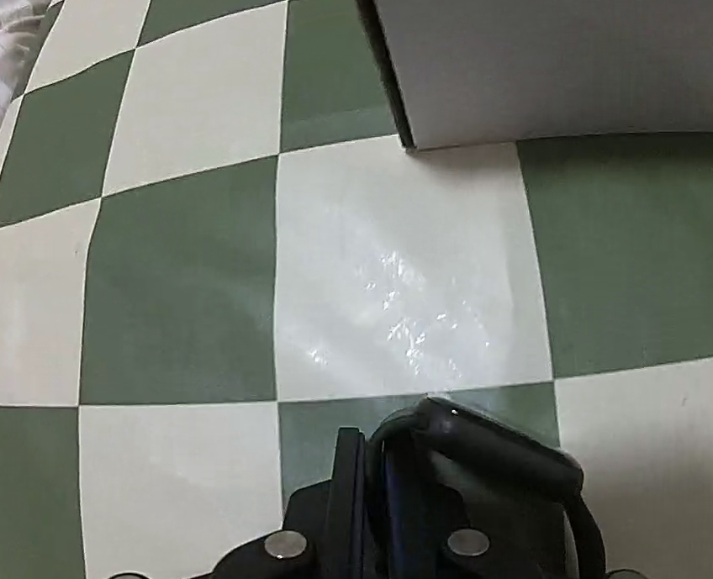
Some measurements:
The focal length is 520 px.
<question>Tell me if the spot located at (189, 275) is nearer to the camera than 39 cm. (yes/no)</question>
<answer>Yes.</answer>
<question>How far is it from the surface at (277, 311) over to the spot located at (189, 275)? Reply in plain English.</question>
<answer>Around 3.5 cm.</answer>
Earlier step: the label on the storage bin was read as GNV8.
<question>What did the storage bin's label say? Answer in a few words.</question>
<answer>The label said GNV8.</answer>
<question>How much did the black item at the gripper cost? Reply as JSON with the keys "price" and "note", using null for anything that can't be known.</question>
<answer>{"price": null, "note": "The photo can't show what it cost."}</answer>
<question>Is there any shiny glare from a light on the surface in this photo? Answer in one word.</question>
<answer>Yes</answer>
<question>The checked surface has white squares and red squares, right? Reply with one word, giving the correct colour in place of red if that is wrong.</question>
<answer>Green</answer>
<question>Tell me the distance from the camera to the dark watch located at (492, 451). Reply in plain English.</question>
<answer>Its depth is about 9.6 cm.</answer>
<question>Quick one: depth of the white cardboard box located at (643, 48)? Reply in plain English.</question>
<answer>Its depth is about 10.4 cm.</answer>
